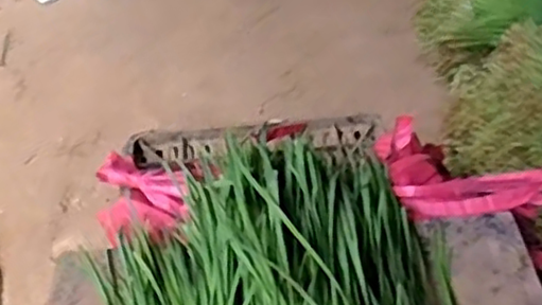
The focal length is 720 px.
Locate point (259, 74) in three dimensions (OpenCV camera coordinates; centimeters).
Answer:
(-2.3, -16.1, 153.5)

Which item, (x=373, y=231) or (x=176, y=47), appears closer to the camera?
(x=373, y=231)

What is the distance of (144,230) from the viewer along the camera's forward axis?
2.391 feet

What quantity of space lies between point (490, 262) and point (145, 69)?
105.5 cm

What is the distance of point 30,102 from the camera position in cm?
138.3

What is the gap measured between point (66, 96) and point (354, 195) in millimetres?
846

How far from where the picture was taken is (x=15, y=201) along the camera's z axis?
47.03 inches

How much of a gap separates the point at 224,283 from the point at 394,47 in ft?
3.491

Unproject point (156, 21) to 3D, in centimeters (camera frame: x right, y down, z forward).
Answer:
(-26.0, -29.7, 169.6)

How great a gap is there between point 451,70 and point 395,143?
531 millimetres

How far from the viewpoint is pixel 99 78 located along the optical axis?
145.0 cm

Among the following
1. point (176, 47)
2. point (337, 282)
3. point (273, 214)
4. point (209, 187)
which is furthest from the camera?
point (176, 47)

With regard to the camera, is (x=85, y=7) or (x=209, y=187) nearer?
(x=209, y=187)

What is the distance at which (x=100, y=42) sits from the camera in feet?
5.365

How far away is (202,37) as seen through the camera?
165.1 cm

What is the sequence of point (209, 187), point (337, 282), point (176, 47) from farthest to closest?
point (176, 47), point (209, 187), point (337, 282)

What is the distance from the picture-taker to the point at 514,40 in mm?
898

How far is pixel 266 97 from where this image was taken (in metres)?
1.504

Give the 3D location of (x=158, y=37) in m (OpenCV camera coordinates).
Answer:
(-0.250, -0.255, 1.658)

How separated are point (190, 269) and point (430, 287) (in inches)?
8.77

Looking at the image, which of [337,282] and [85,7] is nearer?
[337,282]

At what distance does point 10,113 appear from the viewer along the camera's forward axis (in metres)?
1.361

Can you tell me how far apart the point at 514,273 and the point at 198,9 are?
1213 mm
